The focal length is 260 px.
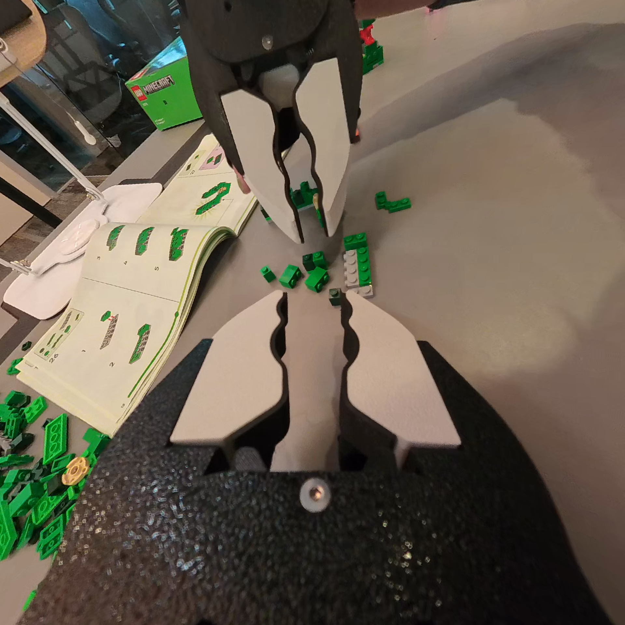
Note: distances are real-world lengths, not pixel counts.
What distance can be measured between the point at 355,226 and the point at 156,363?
0.193 m

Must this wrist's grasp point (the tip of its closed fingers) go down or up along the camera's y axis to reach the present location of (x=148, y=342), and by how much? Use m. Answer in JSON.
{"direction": "down", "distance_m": 0.035}

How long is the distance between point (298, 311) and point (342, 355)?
4.8cm

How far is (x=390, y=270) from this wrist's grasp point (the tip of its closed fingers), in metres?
0.069

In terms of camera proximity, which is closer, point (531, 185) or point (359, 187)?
point (531, 185)

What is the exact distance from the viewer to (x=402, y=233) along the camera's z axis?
0.637 ft

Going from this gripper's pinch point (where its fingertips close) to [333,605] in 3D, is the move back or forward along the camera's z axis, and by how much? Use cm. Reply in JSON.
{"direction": "back", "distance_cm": 10.6}

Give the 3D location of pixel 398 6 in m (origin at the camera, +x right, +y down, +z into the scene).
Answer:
(0.061, -0.215, 0.184)

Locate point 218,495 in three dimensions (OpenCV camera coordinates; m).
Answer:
(-0.018, 0.034, 0.049)

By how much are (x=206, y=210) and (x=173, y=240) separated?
71 millimetres

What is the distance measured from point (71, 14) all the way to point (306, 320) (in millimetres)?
4091

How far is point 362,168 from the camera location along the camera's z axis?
0.811 feet

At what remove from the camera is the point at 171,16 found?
99.83 inches

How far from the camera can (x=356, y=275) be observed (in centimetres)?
18.1

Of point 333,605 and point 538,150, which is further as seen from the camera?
point 538,150

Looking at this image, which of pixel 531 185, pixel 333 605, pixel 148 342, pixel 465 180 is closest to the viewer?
pixel 333 605

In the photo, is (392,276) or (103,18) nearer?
(392,276)

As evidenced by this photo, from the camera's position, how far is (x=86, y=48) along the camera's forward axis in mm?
2412

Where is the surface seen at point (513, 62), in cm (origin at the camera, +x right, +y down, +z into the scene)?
(19.4, -24.1, 25.3)

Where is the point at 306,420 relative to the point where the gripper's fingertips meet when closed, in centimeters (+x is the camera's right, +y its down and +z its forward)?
(-0.4, 7.1, 0.6)

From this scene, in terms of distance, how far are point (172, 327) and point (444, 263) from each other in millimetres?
213

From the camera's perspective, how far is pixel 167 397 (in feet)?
0.238

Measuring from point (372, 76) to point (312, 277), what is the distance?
31.7cm

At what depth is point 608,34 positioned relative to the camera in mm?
228

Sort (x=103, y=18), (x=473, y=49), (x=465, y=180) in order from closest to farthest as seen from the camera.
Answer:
1. (x=465, y=180)
2. (x=473, y=49)
3. (x=103, y=18)

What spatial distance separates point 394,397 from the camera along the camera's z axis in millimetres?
73

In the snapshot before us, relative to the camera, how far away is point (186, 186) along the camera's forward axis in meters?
0.345
